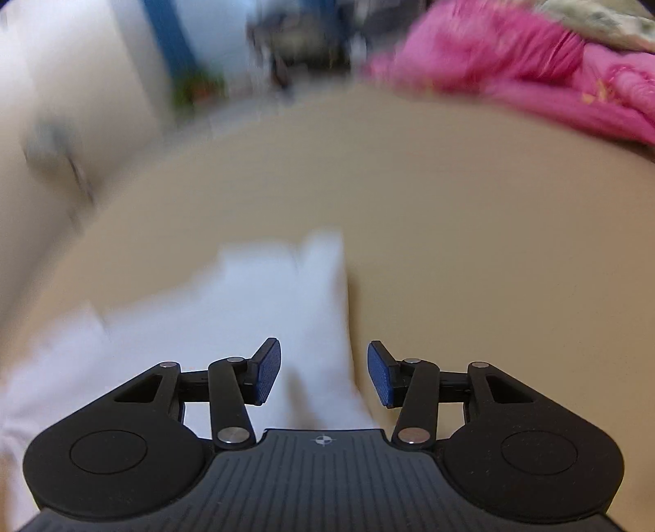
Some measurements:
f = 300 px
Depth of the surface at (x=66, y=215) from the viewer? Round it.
Roughly 149 cm.
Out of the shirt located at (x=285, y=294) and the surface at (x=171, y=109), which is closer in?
The shirt located at (x=285, y=294).
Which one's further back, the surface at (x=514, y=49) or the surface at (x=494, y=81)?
The surface at (x=494, y=81).
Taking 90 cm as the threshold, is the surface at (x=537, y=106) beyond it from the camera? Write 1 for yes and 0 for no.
0
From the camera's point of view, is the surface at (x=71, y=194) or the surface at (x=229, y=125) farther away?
The surface at (x=71, y=194).
